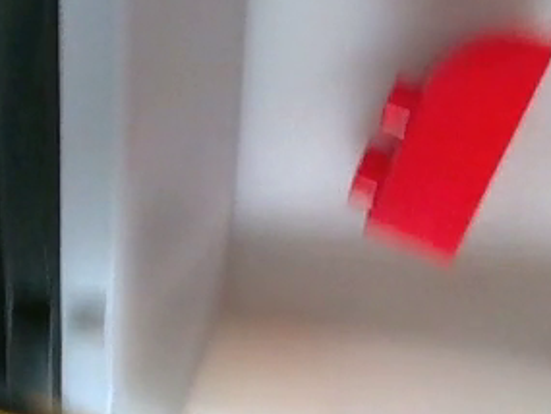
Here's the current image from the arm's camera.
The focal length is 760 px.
The distance from the camera to the red lego near [447, 128] is 145 mm.
The overall length of the red lego near [447, 128] works out to 43 mm.
In reality, the red lego near [447, 128] is 27 mm wide.
